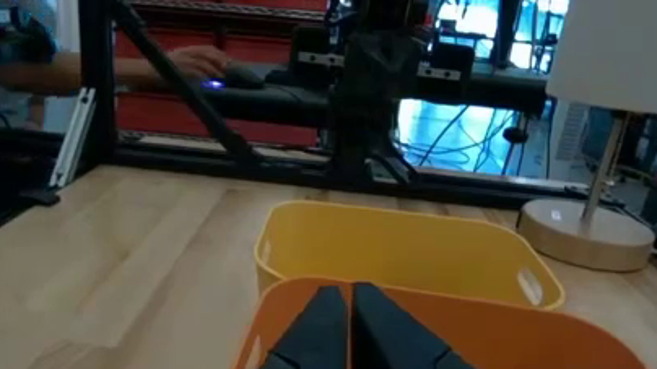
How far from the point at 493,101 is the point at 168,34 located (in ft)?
6.64

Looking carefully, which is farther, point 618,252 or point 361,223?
point 618,252

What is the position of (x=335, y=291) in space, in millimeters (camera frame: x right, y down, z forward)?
(1, 21, 101)

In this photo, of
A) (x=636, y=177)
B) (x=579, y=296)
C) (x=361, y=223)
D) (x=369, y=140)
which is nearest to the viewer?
(x=361, y=223)

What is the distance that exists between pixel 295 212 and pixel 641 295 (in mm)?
360

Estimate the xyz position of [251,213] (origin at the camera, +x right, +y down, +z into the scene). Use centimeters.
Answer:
(-9.3, 3.5, 62.4)

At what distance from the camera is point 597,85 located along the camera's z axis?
55.5 cm

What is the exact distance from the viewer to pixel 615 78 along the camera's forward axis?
0.55 m

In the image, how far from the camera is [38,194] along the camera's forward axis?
1.934 ft

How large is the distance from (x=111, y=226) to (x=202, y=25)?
2297 mm

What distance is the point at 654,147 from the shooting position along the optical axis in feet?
13.04

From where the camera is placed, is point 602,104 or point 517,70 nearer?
point 602,104

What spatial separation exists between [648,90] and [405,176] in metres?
0.30

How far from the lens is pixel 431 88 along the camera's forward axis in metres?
0.62

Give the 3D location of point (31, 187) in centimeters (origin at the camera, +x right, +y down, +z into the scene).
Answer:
(-35.9, 0.3, 60.7)

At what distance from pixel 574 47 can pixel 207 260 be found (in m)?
0.42

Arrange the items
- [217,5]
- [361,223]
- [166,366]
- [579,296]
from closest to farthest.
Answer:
[166,366], [361,223], [579,296], [217,5]

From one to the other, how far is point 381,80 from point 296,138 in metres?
0.53

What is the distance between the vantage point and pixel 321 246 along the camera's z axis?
0.45 m

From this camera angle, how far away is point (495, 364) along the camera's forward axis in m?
0.33

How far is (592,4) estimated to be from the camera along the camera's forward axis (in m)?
0.55

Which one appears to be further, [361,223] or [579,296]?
[579,296]

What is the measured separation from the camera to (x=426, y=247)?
470mm
